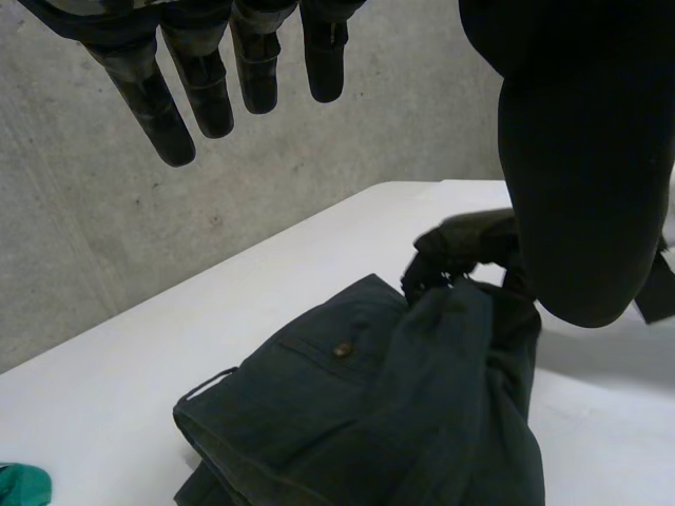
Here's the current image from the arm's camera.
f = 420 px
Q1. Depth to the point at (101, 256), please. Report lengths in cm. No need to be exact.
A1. The depth is 63cm.

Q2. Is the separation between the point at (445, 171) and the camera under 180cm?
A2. yes

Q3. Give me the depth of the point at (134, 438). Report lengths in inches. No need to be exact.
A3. Its depth is about 15in.

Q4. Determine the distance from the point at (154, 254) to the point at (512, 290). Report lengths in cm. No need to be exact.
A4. roughly 57cm

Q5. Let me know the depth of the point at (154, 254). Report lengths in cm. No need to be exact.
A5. The camera is 68cm from the point at (154, 254).

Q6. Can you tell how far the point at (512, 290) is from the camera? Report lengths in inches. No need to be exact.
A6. Roughly 13in.

